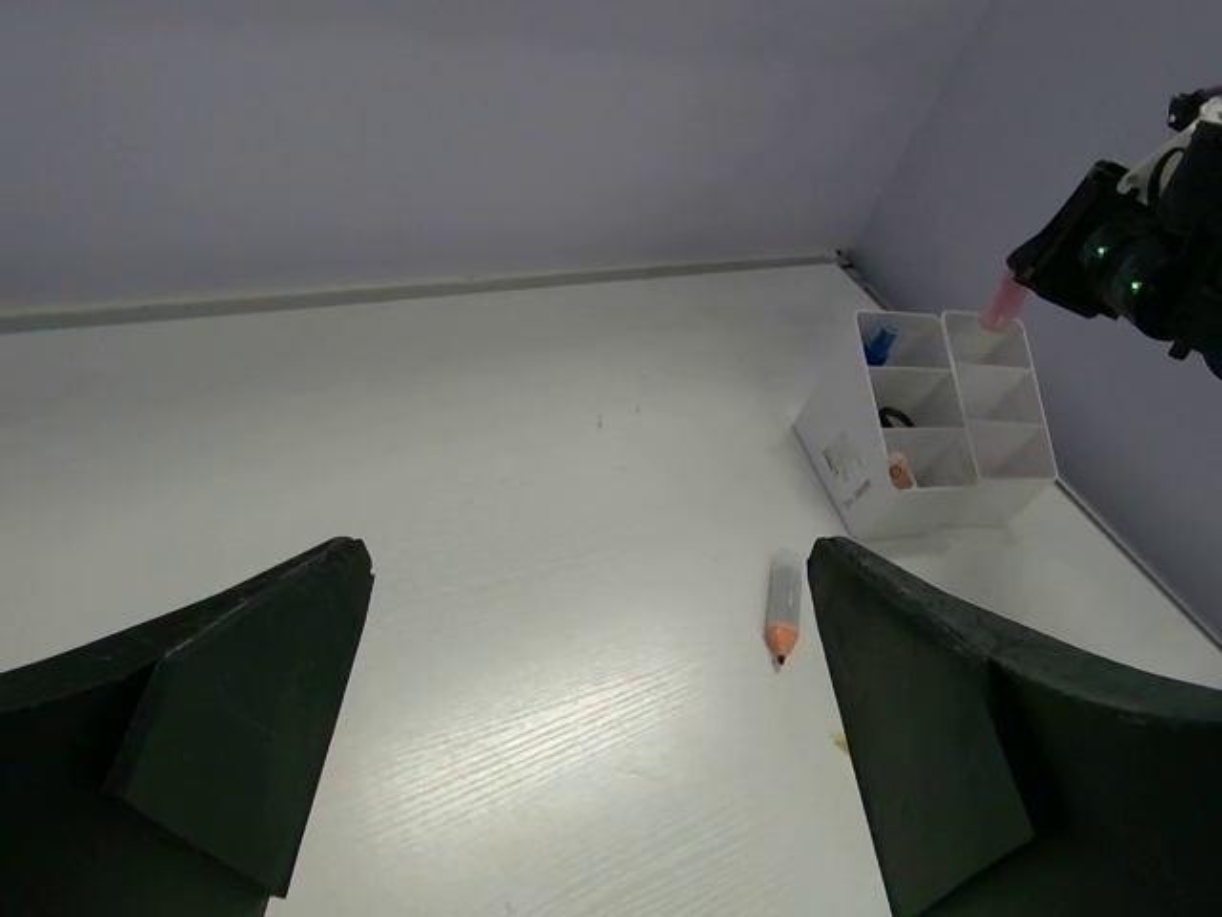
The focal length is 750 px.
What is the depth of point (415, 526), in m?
0.54
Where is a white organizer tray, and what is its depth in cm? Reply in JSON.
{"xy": [978, 447], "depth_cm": 67.9}
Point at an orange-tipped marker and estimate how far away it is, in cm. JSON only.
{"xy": [783, 619], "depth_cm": 55.8}
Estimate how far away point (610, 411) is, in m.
0.67
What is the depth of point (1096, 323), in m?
0.77
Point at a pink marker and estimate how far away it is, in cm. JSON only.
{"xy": [1003, 310], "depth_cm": 67.3}
